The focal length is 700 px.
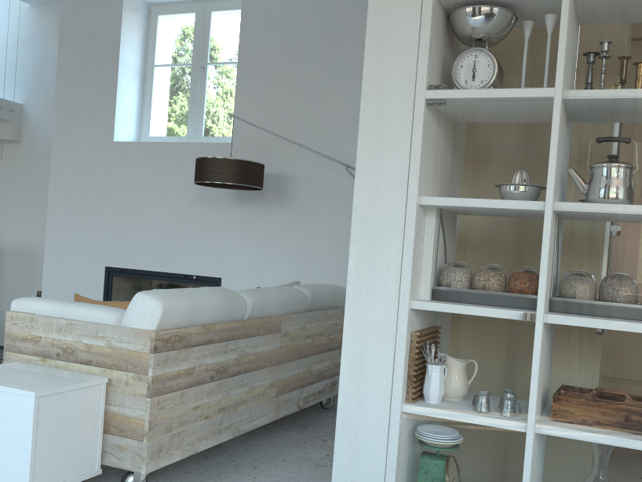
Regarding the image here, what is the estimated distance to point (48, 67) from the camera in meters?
6.79

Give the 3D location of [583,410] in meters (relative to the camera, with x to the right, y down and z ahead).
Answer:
(0.78, 0.51, 2.04)

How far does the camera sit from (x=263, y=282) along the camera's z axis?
514 centimetres

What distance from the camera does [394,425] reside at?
2.26 m

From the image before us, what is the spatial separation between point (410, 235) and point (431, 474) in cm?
78

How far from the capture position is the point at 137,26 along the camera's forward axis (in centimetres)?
595

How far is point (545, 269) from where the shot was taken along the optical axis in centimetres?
209

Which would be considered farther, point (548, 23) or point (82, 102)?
point (82, 102)

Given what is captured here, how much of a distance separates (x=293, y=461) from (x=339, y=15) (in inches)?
122

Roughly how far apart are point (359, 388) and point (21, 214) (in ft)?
18.1

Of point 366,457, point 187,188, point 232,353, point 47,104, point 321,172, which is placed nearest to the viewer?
point 366,457

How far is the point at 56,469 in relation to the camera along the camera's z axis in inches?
103

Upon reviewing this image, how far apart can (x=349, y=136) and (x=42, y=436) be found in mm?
3024

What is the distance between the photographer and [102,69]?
19.1 feet

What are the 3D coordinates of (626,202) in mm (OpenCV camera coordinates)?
(896, -112, 2022)

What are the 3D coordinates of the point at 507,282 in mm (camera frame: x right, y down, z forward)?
(581, 128, 2151)

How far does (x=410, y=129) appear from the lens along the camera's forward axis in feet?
7.50

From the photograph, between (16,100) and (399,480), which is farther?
(16,100)

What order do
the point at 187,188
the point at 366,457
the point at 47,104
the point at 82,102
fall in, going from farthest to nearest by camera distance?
the point at 47,104, the point at 82,102, the point at 187,188, the point at 366,457

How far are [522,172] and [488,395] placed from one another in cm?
70

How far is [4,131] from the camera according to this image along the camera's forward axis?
679cm

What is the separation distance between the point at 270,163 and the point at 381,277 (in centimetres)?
299

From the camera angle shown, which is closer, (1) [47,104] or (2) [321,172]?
(2) [321,172]
